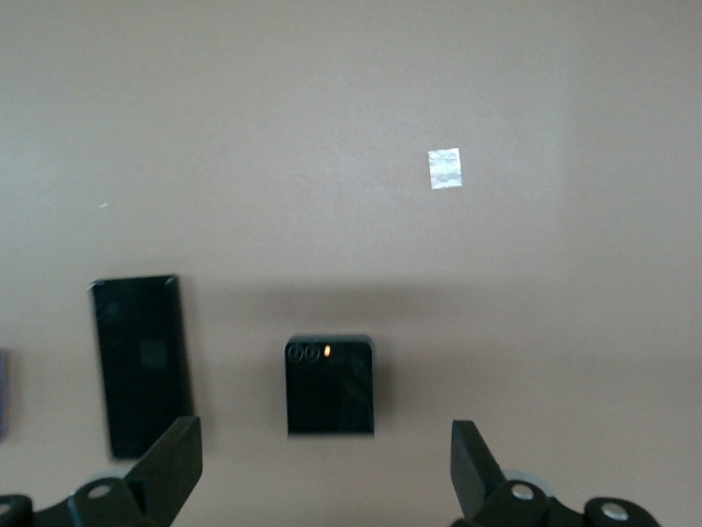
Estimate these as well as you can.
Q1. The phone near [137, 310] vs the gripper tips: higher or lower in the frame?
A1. higher

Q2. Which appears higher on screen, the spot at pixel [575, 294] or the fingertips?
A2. the spot at pixel [575, 294]

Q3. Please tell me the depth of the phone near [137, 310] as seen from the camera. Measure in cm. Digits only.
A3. 34.8

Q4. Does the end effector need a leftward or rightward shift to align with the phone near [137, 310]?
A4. left

